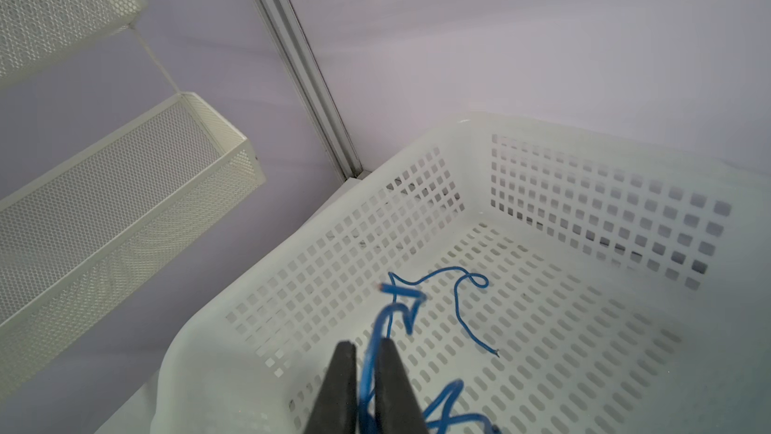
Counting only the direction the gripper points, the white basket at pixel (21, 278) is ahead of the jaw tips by 167 mm.
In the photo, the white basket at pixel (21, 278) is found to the left of the gripper.
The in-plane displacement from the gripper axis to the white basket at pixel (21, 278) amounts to 319 mm to the left and 129 mm down.
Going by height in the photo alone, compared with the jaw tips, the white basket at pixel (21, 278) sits higher.
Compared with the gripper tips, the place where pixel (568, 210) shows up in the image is higher.
